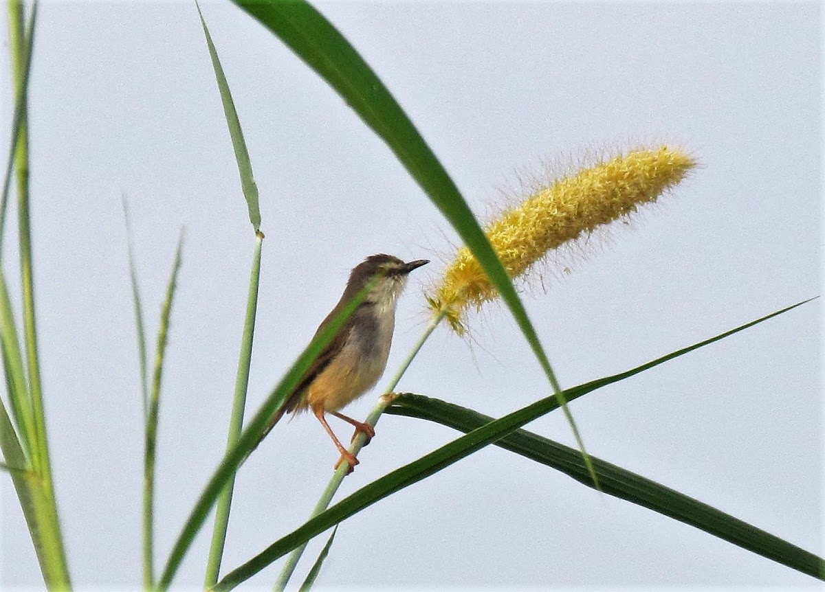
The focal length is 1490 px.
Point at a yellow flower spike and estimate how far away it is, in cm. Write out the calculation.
Pixel: (557, 222)
Endpoints: (429, 302), (676, 151)
Size in the image = √((676 − 429)² + (302 − 151)²) = 289 px
True size ≈ 10.0 cm
Depth = focal length × true size / size in the image = 1490 × 10.0 / 289 = 51.6 cm
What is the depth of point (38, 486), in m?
0.367
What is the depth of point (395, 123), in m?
0.324
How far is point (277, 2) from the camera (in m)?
0.325
